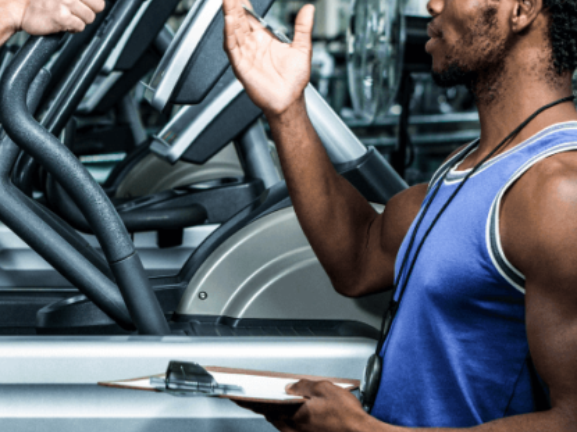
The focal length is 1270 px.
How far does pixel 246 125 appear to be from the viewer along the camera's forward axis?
5.72ft

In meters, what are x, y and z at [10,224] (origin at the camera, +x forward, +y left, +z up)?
(1.42, 0.32, -0.01)

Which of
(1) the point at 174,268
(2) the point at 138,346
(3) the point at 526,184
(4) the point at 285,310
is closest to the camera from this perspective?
(3) the point at 526,184

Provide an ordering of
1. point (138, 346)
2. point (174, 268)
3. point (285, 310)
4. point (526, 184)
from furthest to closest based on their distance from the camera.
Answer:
point (174, 268), point (285, 310), point (138, 346), point (526, 184)

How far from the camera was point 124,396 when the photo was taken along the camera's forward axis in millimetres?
1286

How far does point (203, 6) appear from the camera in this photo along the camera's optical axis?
1.51 metres

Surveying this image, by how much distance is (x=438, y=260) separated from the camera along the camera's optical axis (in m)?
1.12

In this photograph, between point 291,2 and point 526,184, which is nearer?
point 526,184

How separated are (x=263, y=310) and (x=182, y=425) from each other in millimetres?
398

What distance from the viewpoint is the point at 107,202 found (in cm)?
141

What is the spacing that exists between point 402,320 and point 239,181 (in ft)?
4.03

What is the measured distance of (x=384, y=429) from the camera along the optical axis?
1.10 metres

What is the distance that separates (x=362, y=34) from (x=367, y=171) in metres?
0.82

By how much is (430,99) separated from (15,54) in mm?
6441

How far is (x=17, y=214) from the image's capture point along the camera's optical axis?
1.41 metres

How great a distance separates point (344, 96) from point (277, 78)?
25.8 feet

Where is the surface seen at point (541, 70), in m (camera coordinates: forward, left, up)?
(1.16, -0.22, 0.13)

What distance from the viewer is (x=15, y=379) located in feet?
4.14

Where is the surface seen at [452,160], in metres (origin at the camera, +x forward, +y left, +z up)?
(1.30, -0.16, 0.06)

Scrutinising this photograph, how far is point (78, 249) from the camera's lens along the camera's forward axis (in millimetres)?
1505

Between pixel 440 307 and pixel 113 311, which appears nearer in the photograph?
pixel 440 307

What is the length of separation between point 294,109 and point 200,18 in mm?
222

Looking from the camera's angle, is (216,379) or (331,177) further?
(331,177)
